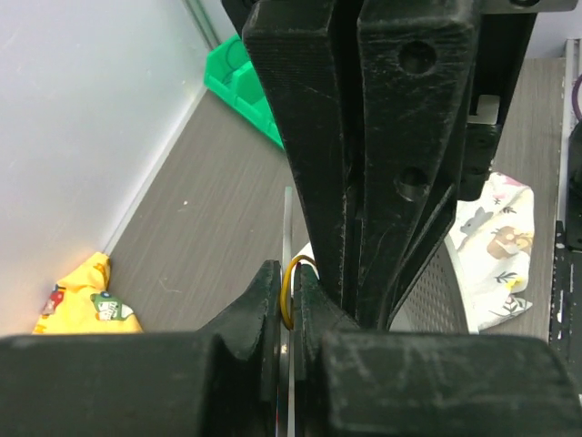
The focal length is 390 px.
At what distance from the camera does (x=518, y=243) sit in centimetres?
50.5

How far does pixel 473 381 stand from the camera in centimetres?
3.1

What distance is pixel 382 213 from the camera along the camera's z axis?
0.109 metres

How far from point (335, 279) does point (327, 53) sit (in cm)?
6.9

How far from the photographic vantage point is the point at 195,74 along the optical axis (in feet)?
3.010

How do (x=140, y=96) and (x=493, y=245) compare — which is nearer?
(x=493, y=245)

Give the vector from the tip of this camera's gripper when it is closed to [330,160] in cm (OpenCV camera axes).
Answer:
(1.3, -3.4, -4.2)

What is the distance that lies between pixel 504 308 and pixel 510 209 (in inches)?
5.95

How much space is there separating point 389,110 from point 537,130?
0.640 metres

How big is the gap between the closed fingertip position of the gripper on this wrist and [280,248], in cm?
48.3

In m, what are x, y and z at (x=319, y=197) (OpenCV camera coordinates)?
(0.008, -0.006, 0.115)

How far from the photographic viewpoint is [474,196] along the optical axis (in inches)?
5.96

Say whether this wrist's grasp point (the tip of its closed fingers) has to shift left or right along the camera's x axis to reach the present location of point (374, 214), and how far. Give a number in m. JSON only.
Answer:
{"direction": "right", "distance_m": 0.026}

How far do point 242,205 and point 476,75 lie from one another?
600 mm

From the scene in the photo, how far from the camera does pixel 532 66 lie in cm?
67.4

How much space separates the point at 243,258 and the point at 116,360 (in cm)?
61.7

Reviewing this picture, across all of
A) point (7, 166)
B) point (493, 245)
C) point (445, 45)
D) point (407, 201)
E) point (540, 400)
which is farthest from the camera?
point (7, 166)

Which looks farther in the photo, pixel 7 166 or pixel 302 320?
pixel 7 166

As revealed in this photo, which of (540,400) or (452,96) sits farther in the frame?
(452,96)

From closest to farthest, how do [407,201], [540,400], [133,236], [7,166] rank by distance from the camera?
1. [540,400]
2. [407,201]
3. [7,166]
4. [133,236]

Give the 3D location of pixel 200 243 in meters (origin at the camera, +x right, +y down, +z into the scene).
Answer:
(-0.157, 0.043, 0.683)

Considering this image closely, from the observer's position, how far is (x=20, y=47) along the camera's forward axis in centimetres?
57.9

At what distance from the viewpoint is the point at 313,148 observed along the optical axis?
107 millimetres

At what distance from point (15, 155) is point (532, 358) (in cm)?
72.1

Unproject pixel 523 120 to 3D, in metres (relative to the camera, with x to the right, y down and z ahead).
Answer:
(0.371, -0.156, 0.624)

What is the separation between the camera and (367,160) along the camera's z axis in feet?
0.336

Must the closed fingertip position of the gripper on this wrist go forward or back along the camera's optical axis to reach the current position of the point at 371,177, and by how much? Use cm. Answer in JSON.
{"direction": "back", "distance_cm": 4.4}
